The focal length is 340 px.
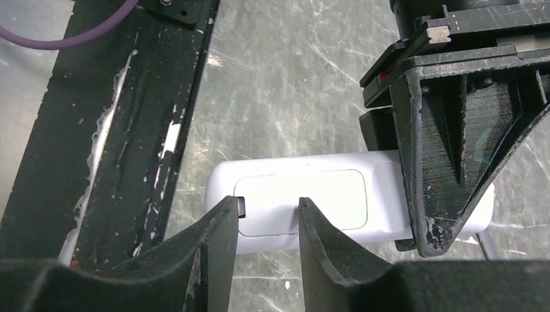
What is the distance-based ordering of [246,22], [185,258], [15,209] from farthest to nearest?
[246,22], [15,209], [185,258]

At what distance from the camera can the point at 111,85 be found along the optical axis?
1.025 feet

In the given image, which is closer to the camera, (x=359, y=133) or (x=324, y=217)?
(x=324, y=217)

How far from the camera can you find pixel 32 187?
276 mm

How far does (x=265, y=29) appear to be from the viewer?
0.40 m

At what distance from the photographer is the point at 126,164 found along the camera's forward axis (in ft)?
1.02

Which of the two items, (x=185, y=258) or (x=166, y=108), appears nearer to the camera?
(x=185, y=258)

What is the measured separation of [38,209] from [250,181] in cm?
21.9

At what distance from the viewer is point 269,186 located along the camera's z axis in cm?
15.8

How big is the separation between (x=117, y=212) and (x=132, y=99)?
0.346ft

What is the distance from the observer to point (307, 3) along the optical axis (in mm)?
426

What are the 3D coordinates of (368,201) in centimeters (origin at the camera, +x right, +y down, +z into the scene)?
(4.4, 2.2, 15.9)

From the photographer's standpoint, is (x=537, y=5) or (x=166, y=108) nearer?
(x=537, y=5)

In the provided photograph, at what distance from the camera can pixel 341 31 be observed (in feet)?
1.45

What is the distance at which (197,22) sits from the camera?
36.0 centimetres

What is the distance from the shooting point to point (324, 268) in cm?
7.1

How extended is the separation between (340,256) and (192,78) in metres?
0.30

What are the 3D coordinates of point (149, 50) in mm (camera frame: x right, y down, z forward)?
(-124, -104, 334)

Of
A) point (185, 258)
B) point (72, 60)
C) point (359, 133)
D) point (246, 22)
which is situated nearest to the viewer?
point (185, 258)

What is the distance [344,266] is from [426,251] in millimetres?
93

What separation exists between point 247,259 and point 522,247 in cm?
45.4

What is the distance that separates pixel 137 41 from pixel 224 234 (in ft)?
0.93

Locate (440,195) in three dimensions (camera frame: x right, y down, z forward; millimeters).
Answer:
(74, 18, 148)
